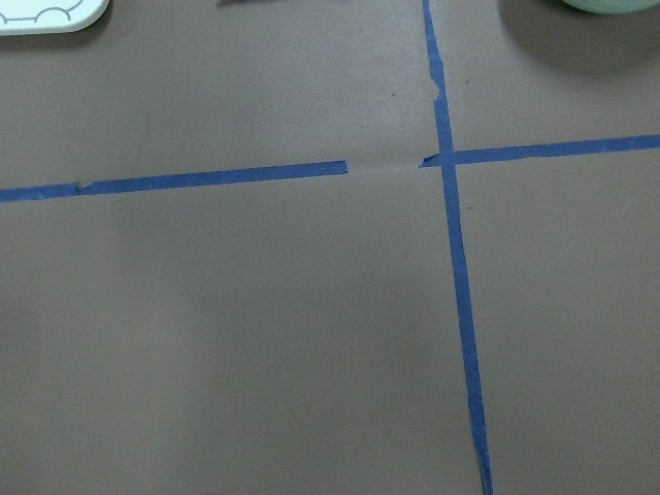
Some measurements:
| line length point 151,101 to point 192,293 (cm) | 15 |
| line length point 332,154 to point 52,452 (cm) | 28 |
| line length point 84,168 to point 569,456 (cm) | 39 |
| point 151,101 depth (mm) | 353 |
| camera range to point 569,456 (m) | 0.31 |
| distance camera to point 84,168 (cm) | 35 |
